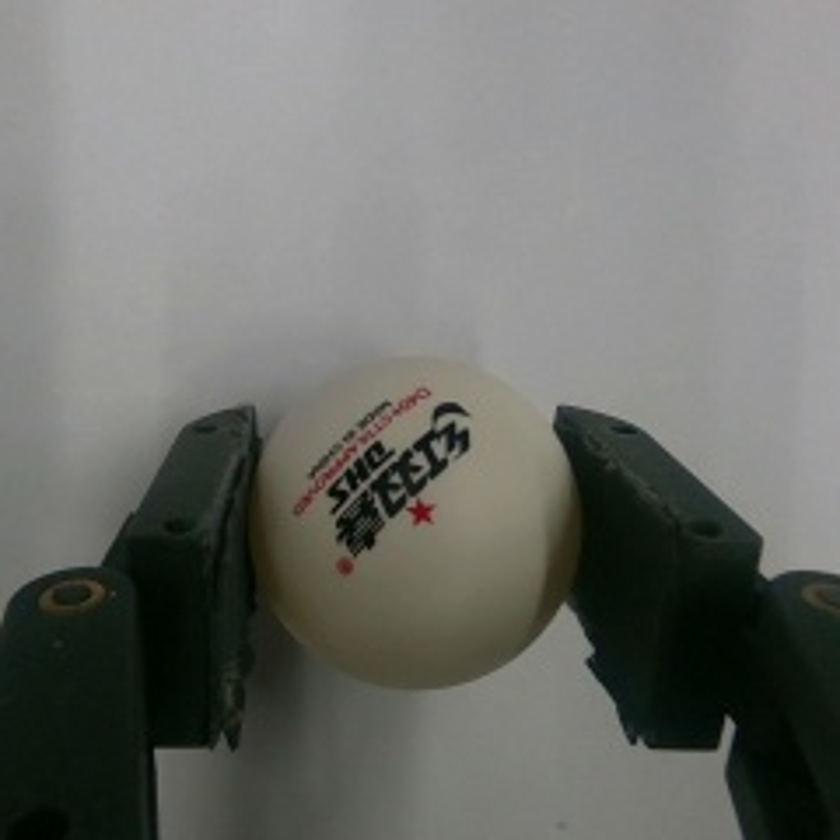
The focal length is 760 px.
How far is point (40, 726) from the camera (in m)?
0.052
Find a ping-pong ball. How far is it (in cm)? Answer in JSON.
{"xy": [414, 502], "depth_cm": 6.7}
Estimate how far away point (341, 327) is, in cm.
11.9
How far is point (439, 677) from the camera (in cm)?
7.4
